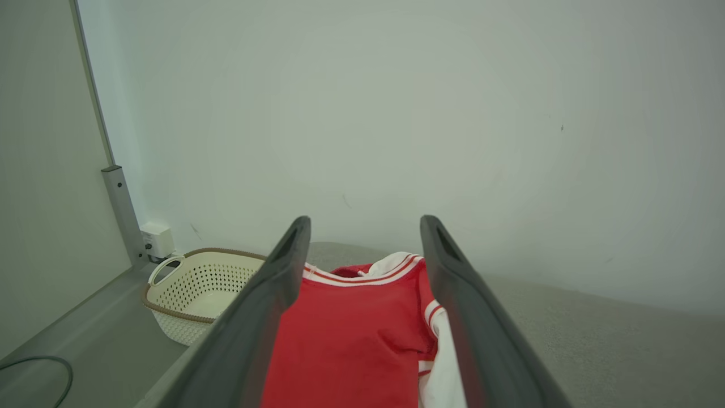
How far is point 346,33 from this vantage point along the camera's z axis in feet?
1.66

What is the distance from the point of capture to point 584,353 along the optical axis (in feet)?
0.97

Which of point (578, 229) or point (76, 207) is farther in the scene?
point (76, 207)

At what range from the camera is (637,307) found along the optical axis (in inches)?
15.39

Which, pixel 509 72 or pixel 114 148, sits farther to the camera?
pixel 114 148

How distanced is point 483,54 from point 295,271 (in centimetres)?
51.3

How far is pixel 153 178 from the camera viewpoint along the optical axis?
0.73 metres

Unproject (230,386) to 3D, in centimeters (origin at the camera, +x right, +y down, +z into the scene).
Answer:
(-2.6, 3.8, 5.4)

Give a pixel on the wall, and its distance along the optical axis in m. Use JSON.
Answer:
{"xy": [453, 113], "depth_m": 0.505}

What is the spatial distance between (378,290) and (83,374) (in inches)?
28.99

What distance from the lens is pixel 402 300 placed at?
0.28m

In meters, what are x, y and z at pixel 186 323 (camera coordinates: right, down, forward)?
(-0.351, 0.259, 0.551)

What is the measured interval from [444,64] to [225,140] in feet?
1.63

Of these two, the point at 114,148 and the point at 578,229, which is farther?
the point at 114,148

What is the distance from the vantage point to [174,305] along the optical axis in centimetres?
66.7

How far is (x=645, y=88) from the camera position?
418 mm

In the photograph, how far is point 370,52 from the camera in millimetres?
507

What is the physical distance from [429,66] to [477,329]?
1.674 ft
